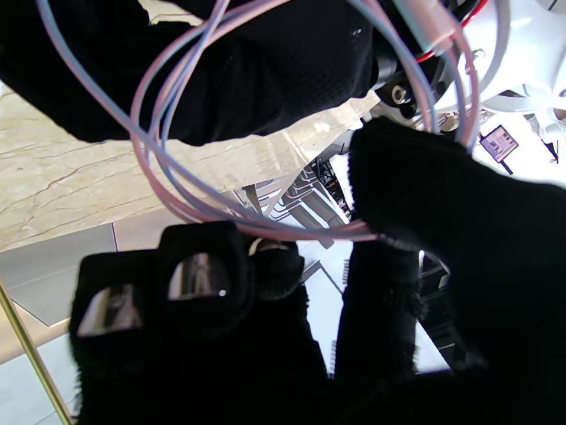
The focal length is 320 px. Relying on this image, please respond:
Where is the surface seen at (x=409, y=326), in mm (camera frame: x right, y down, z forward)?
(42, 38, 108)

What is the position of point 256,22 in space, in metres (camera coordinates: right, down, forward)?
(-0.009, -0.064, 0.108)

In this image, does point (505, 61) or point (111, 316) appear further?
point (505, 61)

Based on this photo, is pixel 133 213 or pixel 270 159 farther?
pixel 270 159

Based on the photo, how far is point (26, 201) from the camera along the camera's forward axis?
357 millimetres

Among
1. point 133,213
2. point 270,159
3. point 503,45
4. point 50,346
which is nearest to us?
point 503,45

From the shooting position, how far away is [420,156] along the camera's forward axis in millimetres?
74

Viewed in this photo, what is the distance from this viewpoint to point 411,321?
109 millimetres

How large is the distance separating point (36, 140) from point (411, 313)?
0.342m

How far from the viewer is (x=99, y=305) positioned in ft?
0.227

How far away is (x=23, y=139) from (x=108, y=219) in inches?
10.57

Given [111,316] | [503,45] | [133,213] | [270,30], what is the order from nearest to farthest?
[111,316] < [270,30] < [503,45] < [133,213]

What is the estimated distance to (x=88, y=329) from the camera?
0.217ft

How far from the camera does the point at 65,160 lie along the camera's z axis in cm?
33.7

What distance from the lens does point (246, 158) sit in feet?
2.188

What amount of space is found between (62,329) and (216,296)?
1.700 ft

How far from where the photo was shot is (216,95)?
116 millimetres

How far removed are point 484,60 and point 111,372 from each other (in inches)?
7.58

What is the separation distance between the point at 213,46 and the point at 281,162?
0.747m

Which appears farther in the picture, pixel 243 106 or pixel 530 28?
pixel 530 28

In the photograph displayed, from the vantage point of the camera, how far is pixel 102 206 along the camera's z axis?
0.477 meters

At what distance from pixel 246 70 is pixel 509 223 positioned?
94mm

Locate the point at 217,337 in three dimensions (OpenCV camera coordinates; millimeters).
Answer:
(-15, 28, 72)
